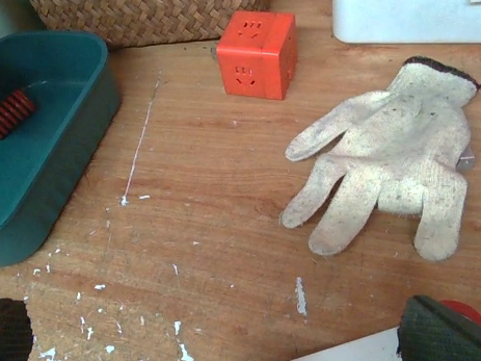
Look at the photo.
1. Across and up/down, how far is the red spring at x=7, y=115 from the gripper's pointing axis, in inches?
left by 8.7 in / down by 2.4 in
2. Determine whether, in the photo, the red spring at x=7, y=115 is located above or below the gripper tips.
above
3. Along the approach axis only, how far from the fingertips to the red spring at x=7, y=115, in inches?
13.1 in
